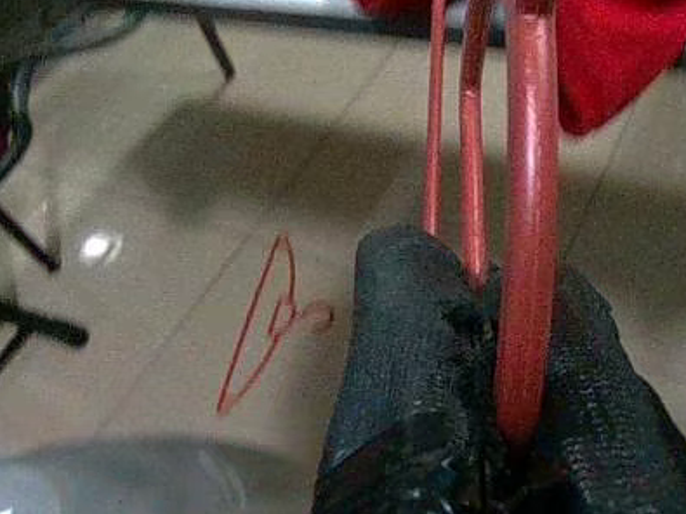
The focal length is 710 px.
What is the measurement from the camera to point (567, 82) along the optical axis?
0.24m

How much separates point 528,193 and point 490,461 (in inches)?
0.88

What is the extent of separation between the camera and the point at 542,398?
0.199 ft

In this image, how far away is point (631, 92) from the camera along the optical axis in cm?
23.3

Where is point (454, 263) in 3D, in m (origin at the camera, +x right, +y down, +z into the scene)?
(0.013, 0.001, 0.082)

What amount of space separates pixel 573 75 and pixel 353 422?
207 millimetres

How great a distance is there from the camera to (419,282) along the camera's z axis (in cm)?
7.4

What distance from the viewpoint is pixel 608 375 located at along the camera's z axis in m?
0.06

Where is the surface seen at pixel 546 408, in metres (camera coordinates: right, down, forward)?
(0.018, 0.013, 0.060)

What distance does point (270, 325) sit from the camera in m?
1.12

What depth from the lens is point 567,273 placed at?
3.01 inches

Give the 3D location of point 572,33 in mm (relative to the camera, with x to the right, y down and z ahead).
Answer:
(79, -77, 229)

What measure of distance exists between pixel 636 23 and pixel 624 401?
20.1 centimetres

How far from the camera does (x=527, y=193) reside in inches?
2.22

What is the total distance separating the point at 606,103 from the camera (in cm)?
23.6
